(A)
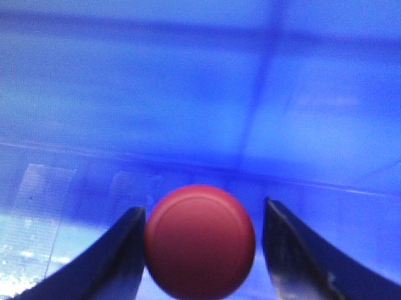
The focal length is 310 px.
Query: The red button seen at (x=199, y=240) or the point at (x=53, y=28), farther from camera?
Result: The red button seen at (x=199, y=240).
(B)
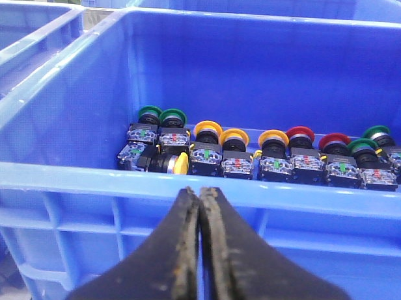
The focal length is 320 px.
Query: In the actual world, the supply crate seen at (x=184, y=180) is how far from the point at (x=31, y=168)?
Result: 6.6 cm.
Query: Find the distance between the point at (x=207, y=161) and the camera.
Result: 36.3 cm.
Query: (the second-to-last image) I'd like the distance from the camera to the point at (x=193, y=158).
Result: 16.7 cm.
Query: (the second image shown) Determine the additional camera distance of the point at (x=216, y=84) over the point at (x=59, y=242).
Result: 27.8 cm.
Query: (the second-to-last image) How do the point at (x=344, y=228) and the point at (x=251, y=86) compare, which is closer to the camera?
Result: The point at (x=251, y=86).
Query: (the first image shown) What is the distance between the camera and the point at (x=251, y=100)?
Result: 9.9 cm.
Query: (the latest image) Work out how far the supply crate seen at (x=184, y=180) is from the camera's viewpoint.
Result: 13.8 cm.
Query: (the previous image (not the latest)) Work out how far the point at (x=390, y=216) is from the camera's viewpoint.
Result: 17.6 cm.
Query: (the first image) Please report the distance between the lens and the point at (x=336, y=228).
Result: 17.6 cm.
